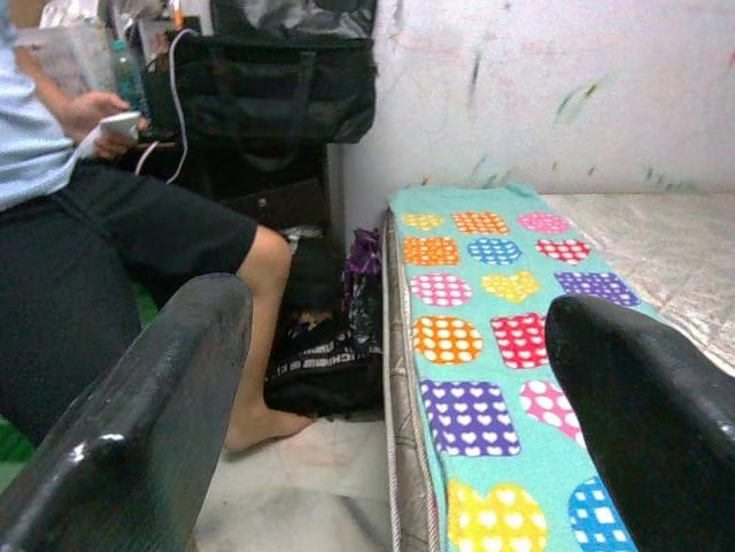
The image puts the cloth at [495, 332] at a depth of 79 cm.
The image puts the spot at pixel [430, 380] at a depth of 69 cm.
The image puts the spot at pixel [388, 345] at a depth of 85 cm.
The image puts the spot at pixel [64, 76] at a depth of 109 cm.
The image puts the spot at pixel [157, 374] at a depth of 6 cm.
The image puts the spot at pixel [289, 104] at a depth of 98 cm.
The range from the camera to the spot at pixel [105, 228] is 69 cm.
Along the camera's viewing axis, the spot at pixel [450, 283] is 94 cm out.
